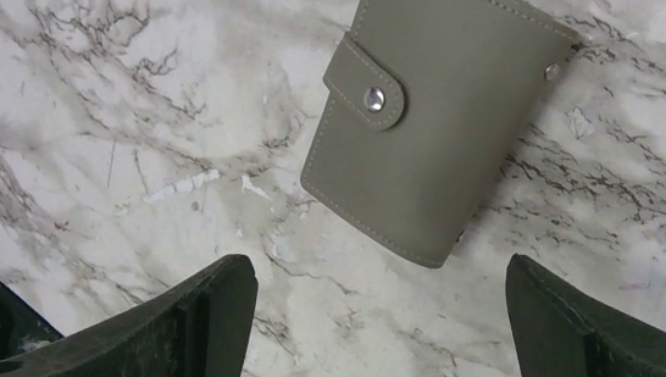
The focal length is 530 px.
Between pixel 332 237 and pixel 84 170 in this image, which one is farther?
pixel 84 170

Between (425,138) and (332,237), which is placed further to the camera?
(332,237)

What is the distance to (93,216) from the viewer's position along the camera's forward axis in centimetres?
33.8

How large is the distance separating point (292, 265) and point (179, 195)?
7.7 cm

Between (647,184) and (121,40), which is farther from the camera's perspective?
(121,40)

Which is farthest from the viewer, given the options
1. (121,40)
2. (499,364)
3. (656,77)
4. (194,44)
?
(121,40)

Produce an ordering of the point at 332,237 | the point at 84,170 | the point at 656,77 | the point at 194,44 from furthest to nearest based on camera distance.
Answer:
the point at 84,170, the point at 194,44, the point at 332,237, the point at 656,77

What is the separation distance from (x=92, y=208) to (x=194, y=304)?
10.09 inches

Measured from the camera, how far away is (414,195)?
0.665 ft

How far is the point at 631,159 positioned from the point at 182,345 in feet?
0.53

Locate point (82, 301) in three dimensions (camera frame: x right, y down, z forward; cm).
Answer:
(-16.0, 7.3, 35.9)

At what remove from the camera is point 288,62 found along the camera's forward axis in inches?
9.79

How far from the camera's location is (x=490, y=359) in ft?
0.73

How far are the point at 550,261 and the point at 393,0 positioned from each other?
118 millimetres

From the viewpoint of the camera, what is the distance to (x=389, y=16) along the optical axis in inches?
7.72

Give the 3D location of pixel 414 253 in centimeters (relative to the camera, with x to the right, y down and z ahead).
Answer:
(3.3, 2.6, 20.8)

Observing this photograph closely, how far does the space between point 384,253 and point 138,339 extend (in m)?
0.16

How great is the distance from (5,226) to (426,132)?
0.32 m

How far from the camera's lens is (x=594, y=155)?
18.8 cm

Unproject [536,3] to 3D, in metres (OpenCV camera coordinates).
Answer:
(0.076, -0.069, 0.190)

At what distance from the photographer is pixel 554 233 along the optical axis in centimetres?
20.0

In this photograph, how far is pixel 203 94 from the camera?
278 millimetres

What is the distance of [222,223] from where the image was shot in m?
0.29
